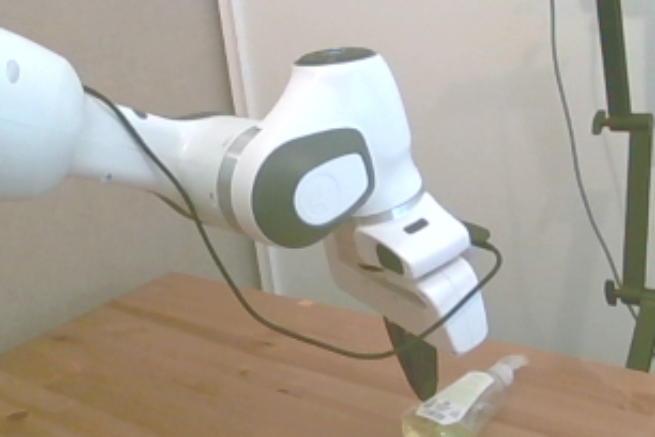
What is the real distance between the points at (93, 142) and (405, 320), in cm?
31.0
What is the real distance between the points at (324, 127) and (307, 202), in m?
0.061
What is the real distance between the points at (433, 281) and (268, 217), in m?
0.149
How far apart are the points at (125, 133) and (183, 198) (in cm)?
7.8
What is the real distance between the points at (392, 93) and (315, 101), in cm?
7.0
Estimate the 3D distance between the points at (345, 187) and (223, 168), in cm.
9.4
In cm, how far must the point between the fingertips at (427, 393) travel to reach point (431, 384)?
1.8
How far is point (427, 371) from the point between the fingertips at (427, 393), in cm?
3.5
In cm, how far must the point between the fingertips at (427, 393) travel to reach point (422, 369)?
4.1
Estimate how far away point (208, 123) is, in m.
0.697
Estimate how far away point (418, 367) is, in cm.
77.5
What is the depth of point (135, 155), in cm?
66.0
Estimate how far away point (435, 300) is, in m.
0.662
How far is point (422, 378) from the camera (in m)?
0.784
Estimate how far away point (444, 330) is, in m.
0.673
